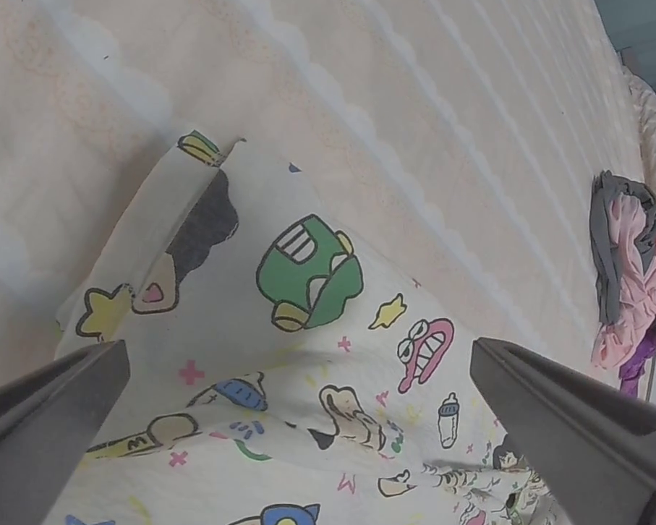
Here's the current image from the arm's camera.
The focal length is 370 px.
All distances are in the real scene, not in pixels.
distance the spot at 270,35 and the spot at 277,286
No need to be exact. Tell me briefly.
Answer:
I get 12 centimetres.
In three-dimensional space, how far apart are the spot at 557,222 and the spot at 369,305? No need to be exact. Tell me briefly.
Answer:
~33 centimetres
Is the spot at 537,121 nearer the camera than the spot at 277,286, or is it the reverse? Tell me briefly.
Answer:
The spot at 277,286.
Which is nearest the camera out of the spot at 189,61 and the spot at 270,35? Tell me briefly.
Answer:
Closer: the spot at 189,61
